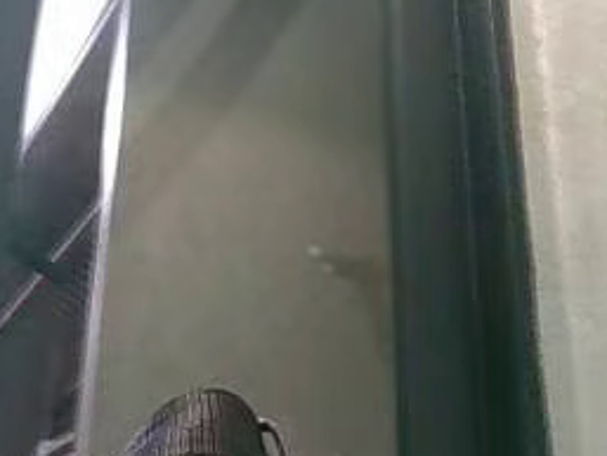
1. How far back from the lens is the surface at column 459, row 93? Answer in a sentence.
The surface at column 459, row 93 has a depth from the camera of 961 millimetres.
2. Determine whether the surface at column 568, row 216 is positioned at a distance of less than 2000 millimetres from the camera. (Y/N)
Y
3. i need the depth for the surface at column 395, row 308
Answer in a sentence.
The surface at column 395, row 308 appears at a camera distance of 841 millimetres.
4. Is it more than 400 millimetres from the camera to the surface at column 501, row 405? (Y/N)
Y
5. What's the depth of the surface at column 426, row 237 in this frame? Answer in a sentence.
The scene depth at the surface at column 426, row 237 is 877 millimetres.
